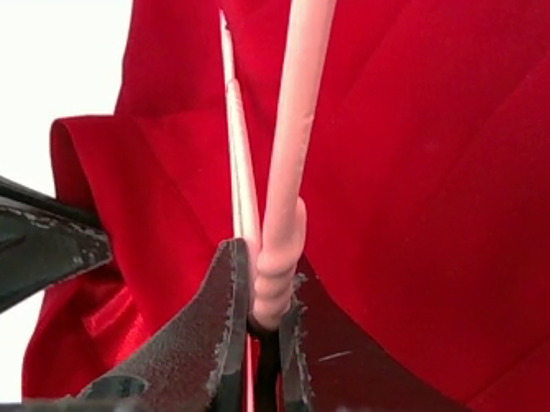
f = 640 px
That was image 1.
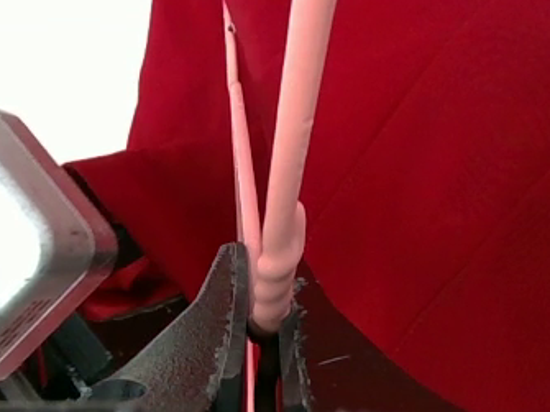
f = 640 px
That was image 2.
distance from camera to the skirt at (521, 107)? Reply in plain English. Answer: Estimated at 9.6in.
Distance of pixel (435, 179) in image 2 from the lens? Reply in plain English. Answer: I'd say 10.2in.
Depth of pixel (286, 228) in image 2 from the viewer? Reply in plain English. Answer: The depth is 4.2in.
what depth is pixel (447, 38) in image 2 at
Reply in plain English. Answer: About 10.3in from the camera.
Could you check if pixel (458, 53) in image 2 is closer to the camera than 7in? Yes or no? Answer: No
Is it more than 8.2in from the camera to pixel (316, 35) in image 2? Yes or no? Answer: No
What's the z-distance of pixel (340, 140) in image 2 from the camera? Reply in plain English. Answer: It's 10.8in away.
